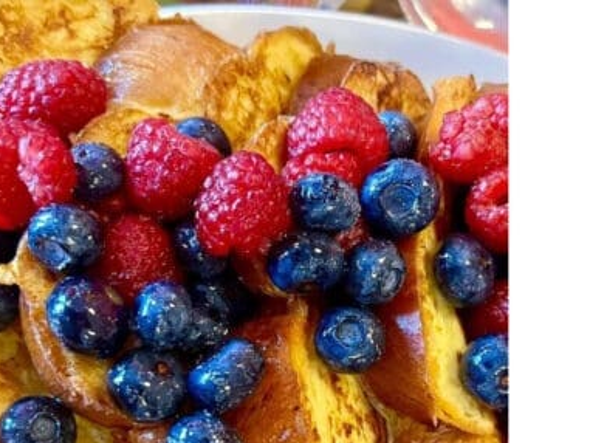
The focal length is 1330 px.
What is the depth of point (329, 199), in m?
0.26
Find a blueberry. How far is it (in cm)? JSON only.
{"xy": [87, 316], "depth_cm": 25.6}
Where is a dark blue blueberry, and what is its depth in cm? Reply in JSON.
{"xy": [305, 262], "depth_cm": 25.8}
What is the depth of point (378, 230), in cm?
26.8
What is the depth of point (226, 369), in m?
0.26
